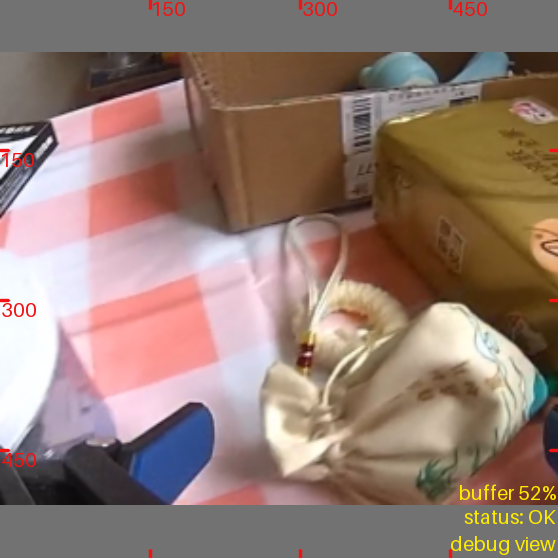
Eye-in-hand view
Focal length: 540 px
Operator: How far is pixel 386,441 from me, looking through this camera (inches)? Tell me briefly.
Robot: It's 5.5 inches away.
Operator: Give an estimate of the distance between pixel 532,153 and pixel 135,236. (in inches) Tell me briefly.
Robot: Roughly 7.9 inches.
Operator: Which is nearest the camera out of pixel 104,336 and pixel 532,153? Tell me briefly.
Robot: Pixel 532,153 is in front.
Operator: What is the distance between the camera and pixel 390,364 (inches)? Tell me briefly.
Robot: 5.6 inches from the camera.
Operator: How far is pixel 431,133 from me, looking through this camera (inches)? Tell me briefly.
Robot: Estimated at 8.5 inches.
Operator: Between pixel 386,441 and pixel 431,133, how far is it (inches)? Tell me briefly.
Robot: roughly 5.3 inches
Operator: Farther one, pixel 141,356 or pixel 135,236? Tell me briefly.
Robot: That would be pixel 135,236.
